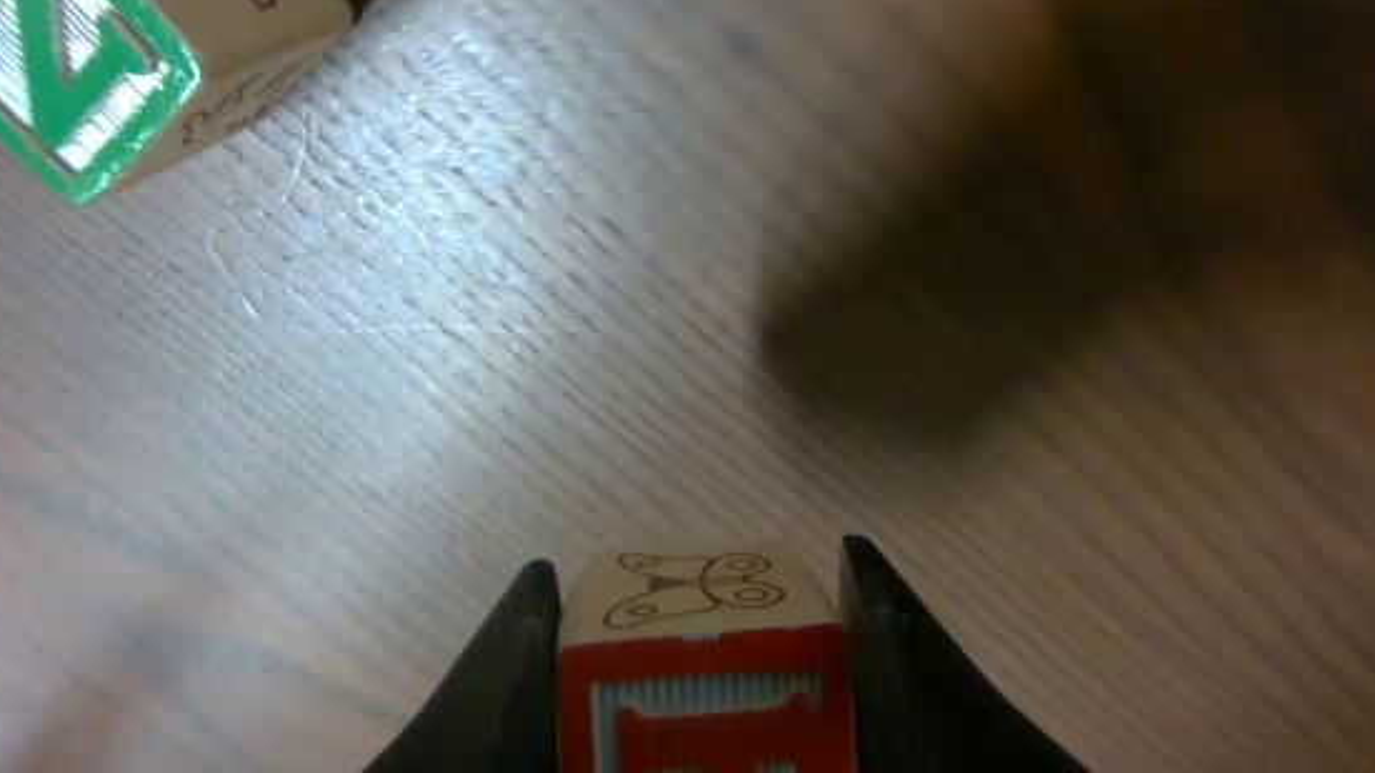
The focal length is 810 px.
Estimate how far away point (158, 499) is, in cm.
16.8
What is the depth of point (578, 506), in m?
0.148
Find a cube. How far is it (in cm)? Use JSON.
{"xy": [701, 631], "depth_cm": 6.8}
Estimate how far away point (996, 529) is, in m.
0.133
